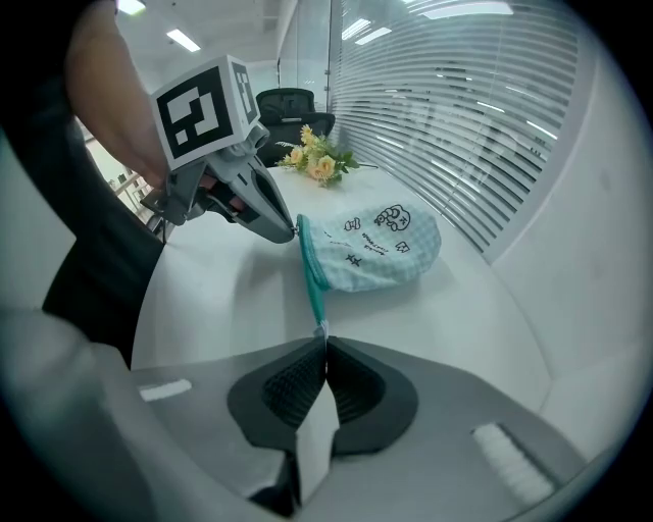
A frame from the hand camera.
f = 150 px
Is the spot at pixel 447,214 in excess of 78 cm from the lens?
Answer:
no
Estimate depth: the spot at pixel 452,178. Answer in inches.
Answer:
11.9 in
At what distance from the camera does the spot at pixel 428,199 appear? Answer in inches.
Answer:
15.5 in
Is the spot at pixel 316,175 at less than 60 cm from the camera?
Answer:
yes
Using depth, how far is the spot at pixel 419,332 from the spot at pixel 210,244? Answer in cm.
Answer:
34.3 cm
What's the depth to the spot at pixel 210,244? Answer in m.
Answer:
0.231 m
